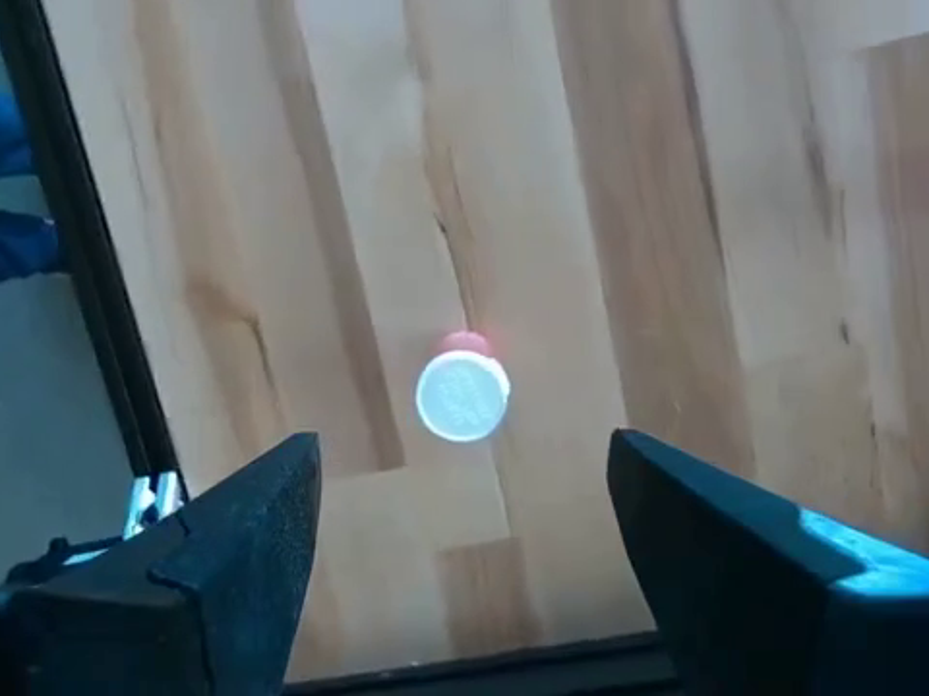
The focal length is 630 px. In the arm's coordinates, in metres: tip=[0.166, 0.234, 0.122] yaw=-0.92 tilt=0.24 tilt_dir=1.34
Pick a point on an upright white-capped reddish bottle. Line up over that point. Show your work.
Upright white-capped reddish bottle: at (463, 395)
Going straight down, the gripper lands at: (492, 370)
Gap right in the picture ≈ -0.008 m
Gap up in the picture ≈ -0.008 m
Picture right, in the arm's axes = (cos(yaw), sin(yaw)) = (cos(-0.92), sin(-0.92)) = (0.606, -0.796)
Picture up, in the arm's axes = (-sin(yaw), cos(yaw)) = (0.796, 0.606)
Move = gap right * picture right + gap up * picture up = -0.008 * (0.606, -0.796) + (-0.008) * (0.796, 0.606) = (-0.011, 0.002) m
Goal = tip + move = (0.166, 0.234) + (-0.011, 0.002) = (0.155, 0.236) m
Distance to move = sqrt((-0.011)^2 + 0.002^2) = 0.011 m
Lined up to begin with (within 0.02 m)? 0.011 < 0.02, so yes
